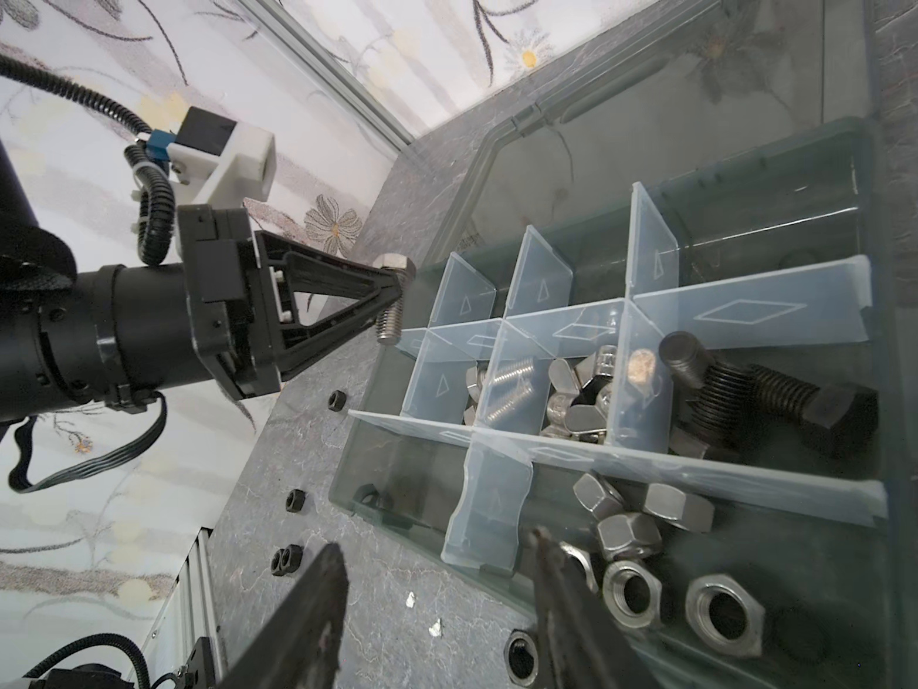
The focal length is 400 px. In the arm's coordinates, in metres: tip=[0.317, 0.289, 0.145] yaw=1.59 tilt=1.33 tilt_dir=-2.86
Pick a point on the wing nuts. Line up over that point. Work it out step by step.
Wing nuts: pixel (579, 400)
Going straight down, the gripper lands at: (659, 626)
Gap right in the picture ≈ -0.003 m
Gap up in the picture ≈ 0.098 m
Picture right, in the arm's axes = (cos(yaw), sin(yaw)) = (cos(1.59), sin(1.59)) = (-0.019, 1.000)
Picture up, in the arm's axes = (-sin(yaw), cos(yaw)) = (-1.000, -0.019)
Move = gap right × picture right + gap up × picture up = -0.003 × (-0.019, 1.000) + 0.098 × (-1.000, -0.019) = (-0.098, -0.005) m
Target = tip + move = (0.317, 0.289) + (-0.098, -0.005) = (0.219, 0.284) m
Length of the move = √((-0.098)² + (-0.005)²) = 0.098 m
Lined up before moving (within 0.02 m)? 0.098 ≥ 0.02, so no
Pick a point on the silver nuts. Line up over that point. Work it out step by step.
Silver nuts: pixel (646, 530)
Going straight down, the gripper lands at: (659, 626)
Gap right in the picture ≈ 0.011 m (measured in the arm's xy plane; from this camera angle, the point appears left of the landing spot)
Gap up in the picture ≈ 0.030 m
Picture right, in the arm's axes = (cos(yaw), sin(yaw)) = (cos(1.59), sin(1.59)) = (-0.019, 1.000)
Picture up, in the arm's axes = (-sin(yaw), cos(yaw)) = (-1.000, -0.019)
Move = gap right × picture right + gap up × picture up = 0.011 × (-0.019, 1.000) + 0.030 × (-1.000, -0.019) = (-0.030, 0.010) m
Target = tip + move = (0.317, 0.289) + (-0.030, 0.010) = (0.287, 0.299) m
Length of the move = √((-0.030)² + 0.010²) = 0.032 m
Lined up before moving (within 0.02 m)? 0.032 ≥ 0.02, so no
